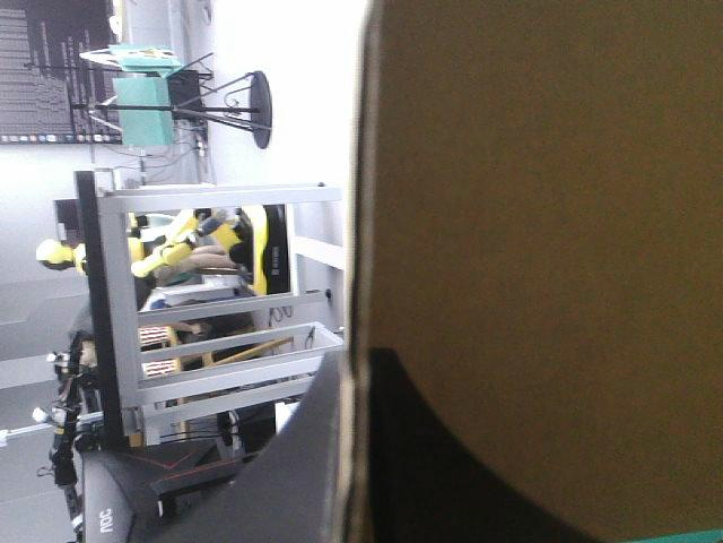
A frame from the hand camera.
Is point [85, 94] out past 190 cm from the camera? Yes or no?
Yes
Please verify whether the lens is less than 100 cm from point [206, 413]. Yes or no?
No
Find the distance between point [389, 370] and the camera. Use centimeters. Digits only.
10.4
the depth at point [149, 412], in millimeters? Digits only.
1626
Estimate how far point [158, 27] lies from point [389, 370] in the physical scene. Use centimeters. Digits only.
461.7
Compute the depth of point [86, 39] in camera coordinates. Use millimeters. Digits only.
4259
